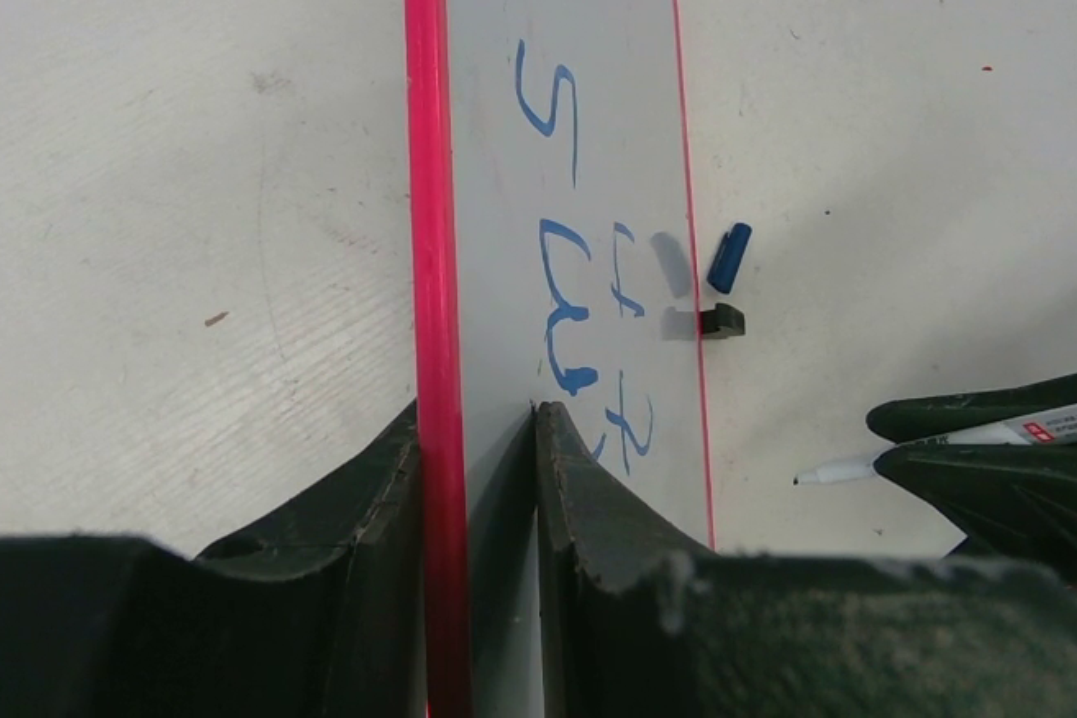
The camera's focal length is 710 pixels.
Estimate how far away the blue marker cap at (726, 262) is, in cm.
42.0
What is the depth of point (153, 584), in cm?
3.8
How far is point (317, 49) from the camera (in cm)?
38.4
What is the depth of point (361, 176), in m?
0.38
